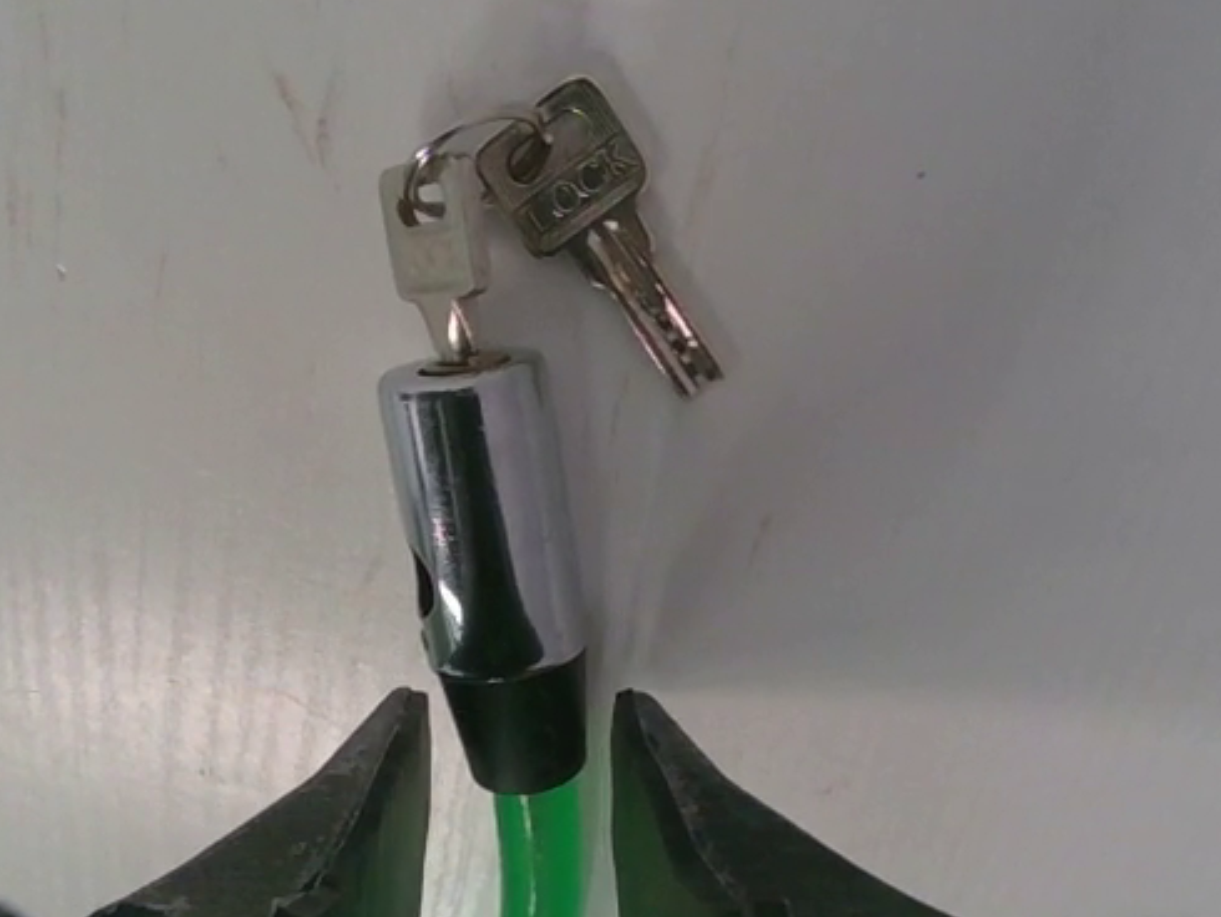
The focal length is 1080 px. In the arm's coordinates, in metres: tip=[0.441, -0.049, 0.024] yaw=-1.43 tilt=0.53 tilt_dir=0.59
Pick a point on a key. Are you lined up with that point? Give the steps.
Key: at (564, 175)
Spot straight below the gripper: (520, 709)
Offset right in the image ≈ 0.003 m
Offset up in the image ≈ 0.069 m
Image right, in the arm's axes = (cos(yaw), sin(yaw)) = (cos(-1.43), sin(-1.43)) = (0.140, -0.990)
Image up, in the arm's axes = (-sin(yaw), cos(yaw)) = (0.990, 0.140)
Move = offset right × image right + offset up × image up = 0.003 × (0.140, -0.990) + 0.069 × (0.990, 0.140) = (0.069, 0.007) m
New position = tip + move = (0.441, -0.049) + (0.069, 0.007) = (0.510, -0.042) m
Length of the move = √(0.069² + 0.007²) = 0.069 m
Lined up (within 0.02 m)? 0.069 ≥ 0.02, so no
